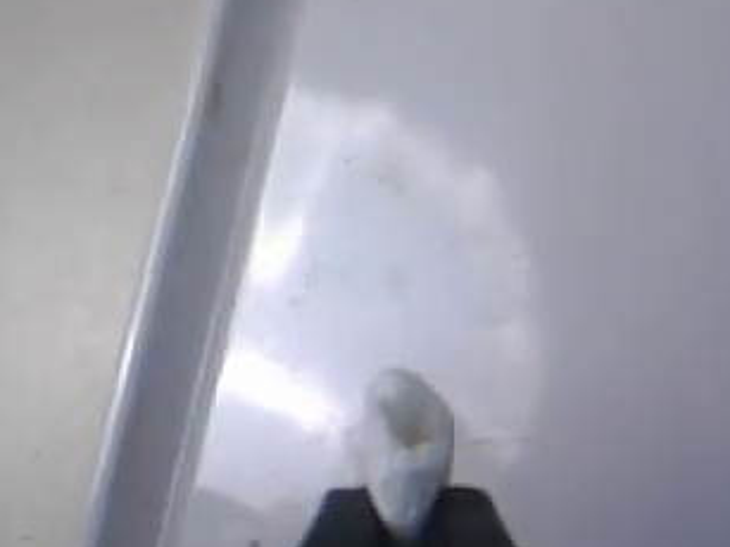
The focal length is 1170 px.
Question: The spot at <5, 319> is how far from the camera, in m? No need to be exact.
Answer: About 0.28 m

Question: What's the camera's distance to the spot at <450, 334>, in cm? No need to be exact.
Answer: About 21 cm

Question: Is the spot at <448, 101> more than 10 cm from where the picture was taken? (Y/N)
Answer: Y

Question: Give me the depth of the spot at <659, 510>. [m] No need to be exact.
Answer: About 0.19 m

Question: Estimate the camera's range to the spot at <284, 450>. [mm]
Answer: About 229 mm

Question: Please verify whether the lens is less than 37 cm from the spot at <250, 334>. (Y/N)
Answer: Y

